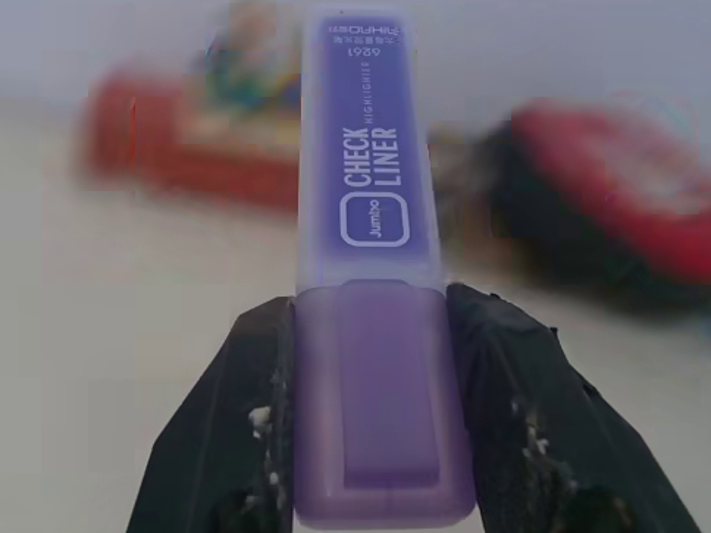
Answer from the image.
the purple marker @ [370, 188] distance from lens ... 0.108 meters
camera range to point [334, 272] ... 0.097 meters
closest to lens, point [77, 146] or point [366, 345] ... point [366, 345]
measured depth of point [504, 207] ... 0.431 meters
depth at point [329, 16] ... 0.127 meters
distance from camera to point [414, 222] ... 0.104 meters
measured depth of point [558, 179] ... 0.416 meters
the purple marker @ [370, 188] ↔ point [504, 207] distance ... 0.341 meters
